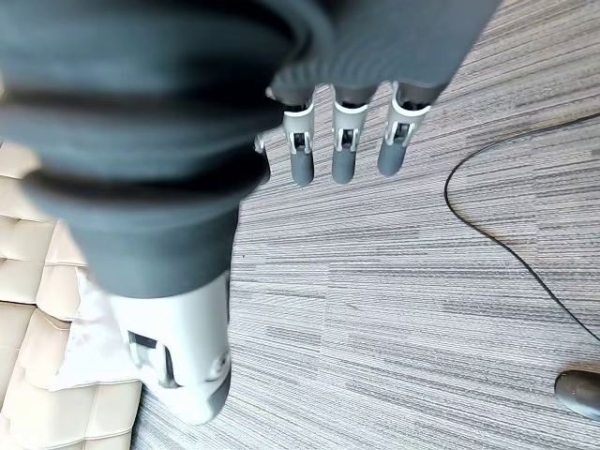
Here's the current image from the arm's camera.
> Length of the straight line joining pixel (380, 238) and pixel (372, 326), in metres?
Somewhere around 0.214 metres.
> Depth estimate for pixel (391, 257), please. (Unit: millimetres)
It's about 710 millimetres away.
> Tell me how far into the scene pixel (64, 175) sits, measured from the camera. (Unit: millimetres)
I'd estimate 45 millimetres.
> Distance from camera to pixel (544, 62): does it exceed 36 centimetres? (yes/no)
Yes
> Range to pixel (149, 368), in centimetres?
Roughly 7.2 centimetres from the viewpoint.
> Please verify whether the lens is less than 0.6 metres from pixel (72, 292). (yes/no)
No
